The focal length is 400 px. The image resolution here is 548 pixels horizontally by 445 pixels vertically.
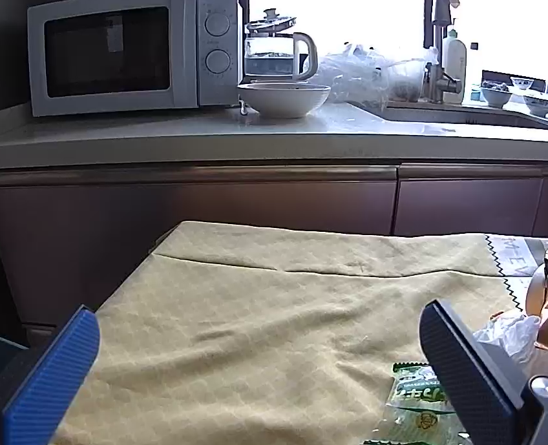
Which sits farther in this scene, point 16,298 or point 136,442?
point 16,298

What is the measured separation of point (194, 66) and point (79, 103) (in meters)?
0.252

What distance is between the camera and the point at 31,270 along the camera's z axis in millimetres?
634

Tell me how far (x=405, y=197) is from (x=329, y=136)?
171 mm

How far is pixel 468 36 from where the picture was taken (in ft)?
3.562

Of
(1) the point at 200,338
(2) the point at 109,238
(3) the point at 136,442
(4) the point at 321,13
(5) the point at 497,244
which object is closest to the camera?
(3) the point at 136,442

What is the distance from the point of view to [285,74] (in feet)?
3.355

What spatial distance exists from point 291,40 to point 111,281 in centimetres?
76.5

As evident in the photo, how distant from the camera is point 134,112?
0.754 m

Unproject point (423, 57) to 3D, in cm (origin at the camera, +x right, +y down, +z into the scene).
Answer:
(43.9, -46.9, 102.4)

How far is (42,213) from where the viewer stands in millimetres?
591

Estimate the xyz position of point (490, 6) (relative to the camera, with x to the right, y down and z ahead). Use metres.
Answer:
(0.837, -0.800, 1.180)

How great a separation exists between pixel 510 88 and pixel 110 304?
1350 millimetres

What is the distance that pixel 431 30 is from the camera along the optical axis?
1.145 m

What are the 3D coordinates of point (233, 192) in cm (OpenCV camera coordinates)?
(-6.2, -4.5, 60.7)

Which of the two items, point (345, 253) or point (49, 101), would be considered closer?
point (345, 253)

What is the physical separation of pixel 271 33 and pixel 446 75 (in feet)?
1.721

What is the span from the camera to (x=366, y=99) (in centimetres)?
101.5

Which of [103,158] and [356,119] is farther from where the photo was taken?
[356,119]

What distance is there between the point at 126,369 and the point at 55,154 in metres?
0.446

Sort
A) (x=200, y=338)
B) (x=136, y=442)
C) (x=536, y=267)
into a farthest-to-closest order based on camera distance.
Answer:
1. (x=536, y=267)
2. (x=200, y=338)
3. (x=136, y=442)

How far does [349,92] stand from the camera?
99.5 centimetres

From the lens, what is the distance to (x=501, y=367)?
77 millimetres
